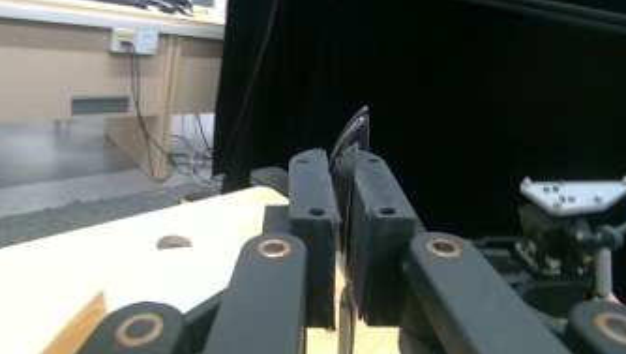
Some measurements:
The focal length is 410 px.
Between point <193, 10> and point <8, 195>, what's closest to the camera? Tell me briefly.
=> Point <8, 195> sits closer.
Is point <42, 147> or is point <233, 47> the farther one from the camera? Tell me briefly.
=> That would be point <42, 147>.
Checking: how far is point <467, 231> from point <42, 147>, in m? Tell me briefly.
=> Approximately 1.86 metres.
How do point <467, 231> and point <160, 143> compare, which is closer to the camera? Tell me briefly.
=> Closer: point <467, 231>
